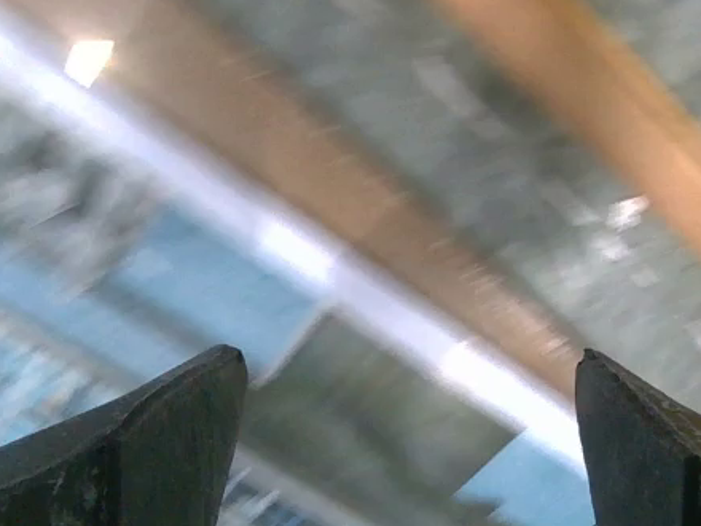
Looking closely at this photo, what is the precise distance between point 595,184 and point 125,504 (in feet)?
0.411

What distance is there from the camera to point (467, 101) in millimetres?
162

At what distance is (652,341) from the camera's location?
17.9 centimetres

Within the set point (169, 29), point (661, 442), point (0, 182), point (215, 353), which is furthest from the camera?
point (0, 182)

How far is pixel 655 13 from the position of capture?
0.483ft

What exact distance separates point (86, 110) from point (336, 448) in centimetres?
11.2

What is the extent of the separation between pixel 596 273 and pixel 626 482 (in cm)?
7.9

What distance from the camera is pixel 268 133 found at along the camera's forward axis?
0.169 metres

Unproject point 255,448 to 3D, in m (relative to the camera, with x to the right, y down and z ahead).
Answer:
(-0.027, 0.055, 0.208)

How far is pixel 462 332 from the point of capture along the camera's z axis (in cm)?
18.2

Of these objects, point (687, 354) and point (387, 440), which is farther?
point (387, 440)

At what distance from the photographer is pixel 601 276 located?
17.4 centimetres

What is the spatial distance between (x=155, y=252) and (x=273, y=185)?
3.7cm

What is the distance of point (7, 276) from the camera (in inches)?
7.67

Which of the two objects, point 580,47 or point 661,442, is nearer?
point 661,442

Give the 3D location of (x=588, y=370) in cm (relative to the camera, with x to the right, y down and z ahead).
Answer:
(4.8, 2.2, 13.3)

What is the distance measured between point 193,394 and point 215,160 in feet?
0.228

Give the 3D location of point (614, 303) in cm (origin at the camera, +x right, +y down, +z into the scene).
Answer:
(7.0, 1.1, 17.6)

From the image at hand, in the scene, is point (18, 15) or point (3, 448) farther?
point (18, 15)

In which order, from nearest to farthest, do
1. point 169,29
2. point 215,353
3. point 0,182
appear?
1. point 215,353
2. point 169,29
3. point 0,182

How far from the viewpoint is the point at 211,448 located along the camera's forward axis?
132 millimetres

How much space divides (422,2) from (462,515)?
0.147 m

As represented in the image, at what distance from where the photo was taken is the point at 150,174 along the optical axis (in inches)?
6.95
